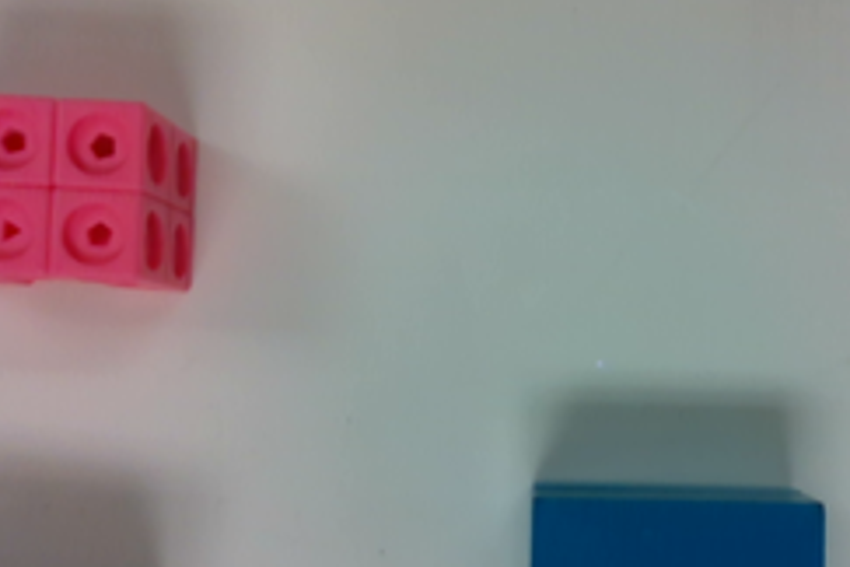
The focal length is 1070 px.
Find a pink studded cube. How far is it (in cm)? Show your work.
Location: (22, 120)
Opposite edges: (24, 99), (24, 183)
Apparent size = 183 - 99 = 84 px
Real size ≈ 1.8 cm
Depth = focal length × real size / apparent size = 1070 × 1.8 / 84 = 22.9 cm
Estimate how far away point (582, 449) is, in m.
0.267
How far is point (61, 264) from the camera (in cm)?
23.2
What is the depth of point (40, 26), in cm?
26.5
